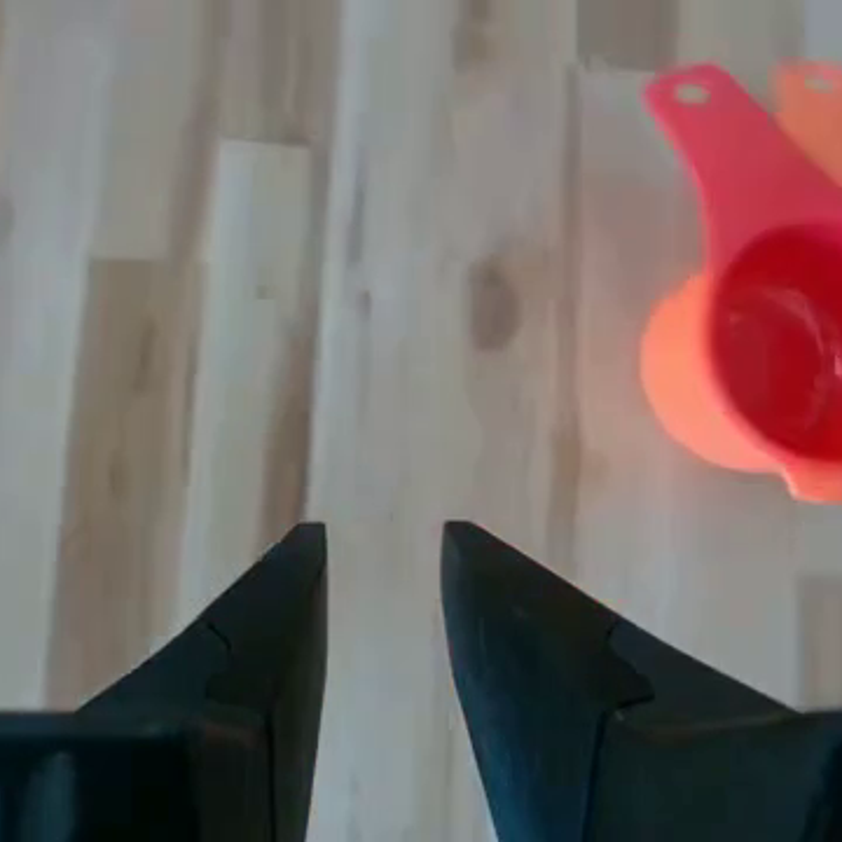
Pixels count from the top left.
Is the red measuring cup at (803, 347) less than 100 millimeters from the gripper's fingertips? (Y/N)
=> N
